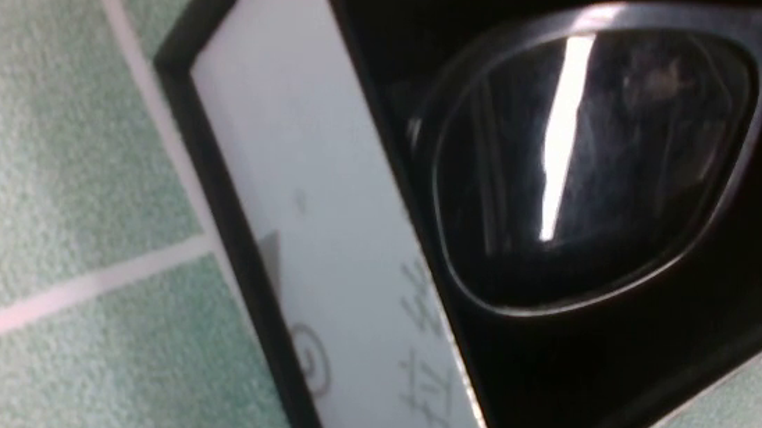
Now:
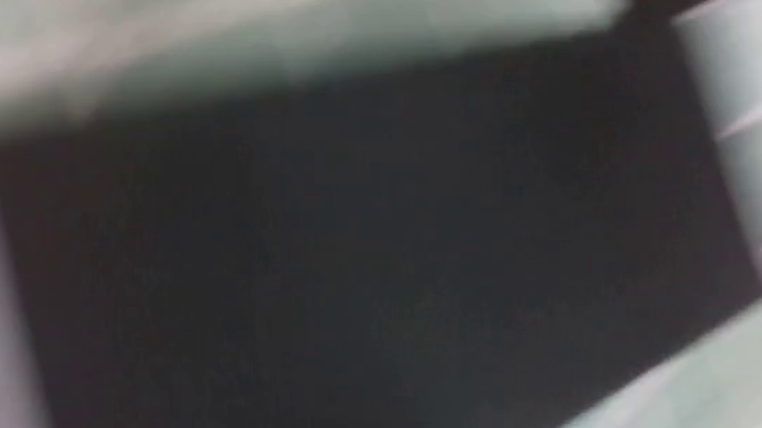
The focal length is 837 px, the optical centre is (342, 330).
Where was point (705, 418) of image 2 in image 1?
out of view
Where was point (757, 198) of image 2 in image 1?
out of view
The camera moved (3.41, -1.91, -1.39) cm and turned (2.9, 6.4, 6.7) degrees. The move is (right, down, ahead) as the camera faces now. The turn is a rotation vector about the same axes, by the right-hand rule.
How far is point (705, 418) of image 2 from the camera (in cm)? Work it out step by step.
Same point in image 1: out of view, so can't triangulate
Depth by eye ~ 23.4 cm
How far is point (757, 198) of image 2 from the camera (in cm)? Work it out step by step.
Same point in image 1: out of view, so can't triangulate
Depth by eye ~ 27.6 cm
